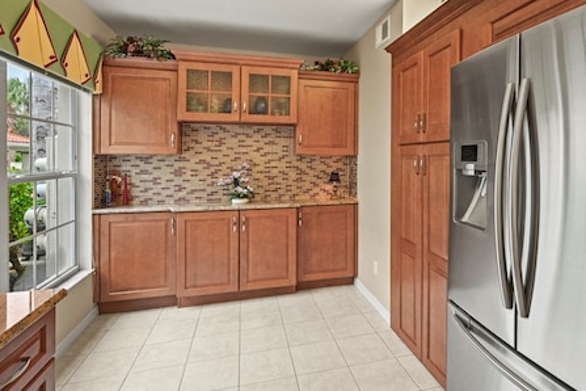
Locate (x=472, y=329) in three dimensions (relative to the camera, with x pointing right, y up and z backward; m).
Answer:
(0.75, -0.55, -1.40)

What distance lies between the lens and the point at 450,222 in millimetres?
1554

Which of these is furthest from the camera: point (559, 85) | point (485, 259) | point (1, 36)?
point (1, 36)

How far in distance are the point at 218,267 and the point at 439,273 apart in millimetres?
2079

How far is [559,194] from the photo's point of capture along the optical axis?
0.92 m

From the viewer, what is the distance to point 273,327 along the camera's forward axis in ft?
9.60

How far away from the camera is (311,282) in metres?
3.68

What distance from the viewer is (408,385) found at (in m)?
2.10

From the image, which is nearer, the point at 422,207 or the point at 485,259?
the point at 485,259

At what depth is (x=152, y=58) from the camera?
3.26m

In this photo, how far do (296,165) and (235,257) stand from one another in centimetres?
122

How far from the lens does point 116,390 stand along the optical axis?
2268 mm

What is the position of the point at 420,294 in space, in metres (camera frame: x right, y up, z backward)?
(0.84, -0.63, -2.21)

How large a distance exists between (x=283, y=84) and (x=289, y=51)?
0.69m

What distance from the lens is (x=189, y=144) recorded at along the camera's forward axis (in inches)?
147

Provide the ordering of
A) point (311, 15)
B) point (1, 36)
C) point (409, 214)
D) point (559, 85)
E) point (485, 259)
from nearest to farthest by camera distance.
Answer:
point (559, 85) < point (485, 259) < point (1, 36) < point (409, 214) < point (311, 15)

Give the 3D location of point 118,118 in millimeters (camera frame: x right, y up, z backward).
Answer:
(-1532, 708, -3271)

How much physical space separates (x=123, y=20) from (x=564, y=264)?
372cm

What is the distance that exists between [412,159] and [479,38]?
88 cm

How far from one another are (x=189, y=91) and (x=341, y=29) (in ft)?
5.15

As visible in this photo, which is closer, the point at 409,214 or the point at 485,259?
the point at 485,259

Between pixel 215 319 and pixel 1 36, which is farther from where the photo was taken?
pixel 215 319

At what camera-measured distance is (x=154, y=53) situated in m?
3.25
